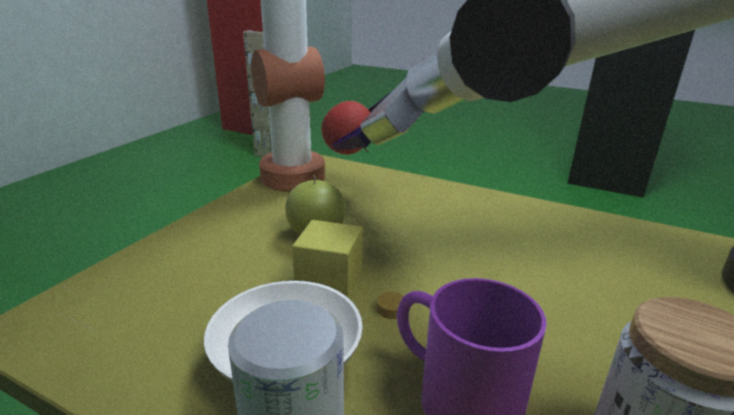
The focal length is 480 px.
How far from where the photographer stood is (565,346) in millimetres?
442

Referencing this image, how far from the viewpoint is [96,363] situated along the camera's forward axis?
41.3 cm

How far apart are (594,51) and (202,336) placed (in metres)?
0.43

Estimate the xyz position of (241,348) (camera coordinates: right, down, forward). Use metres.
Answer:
(-0.069, 0.078, 0.262)

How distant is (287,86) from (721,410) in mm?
585

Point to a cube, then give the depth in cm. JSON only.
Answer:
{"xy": [329, 255], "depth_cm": 47.5}

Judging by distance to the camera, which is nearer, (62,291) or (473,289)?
(473,289)

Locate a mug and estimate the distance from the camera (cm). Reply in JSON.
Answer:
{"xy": [470, 366], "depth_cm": 31.5}

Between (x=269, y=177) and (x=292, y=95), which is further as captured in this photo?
(x=269, y=177)

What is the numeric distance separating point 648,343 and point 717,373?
33 mm

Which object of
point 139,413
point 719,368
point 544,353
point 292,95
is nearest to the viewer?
point 719,368

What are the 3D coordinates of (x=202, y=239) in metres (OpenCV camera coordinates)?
(-0.208, 0.041, 0.602)

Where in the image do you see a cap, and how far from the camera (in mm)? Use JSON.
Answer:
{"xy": [389, 304], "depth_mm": 475}

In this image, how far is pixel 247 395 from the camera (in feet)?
0.85

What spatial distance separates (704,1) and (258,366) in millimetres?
420

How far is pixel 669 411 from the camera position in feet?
0.88

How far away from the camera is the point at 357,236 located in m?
0.50

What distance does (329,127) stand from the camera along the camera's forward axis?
0.66 meters

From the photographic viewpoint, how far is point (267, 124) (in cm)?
260.9

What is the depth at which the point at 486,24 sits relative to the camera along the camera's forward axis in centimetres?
37.5
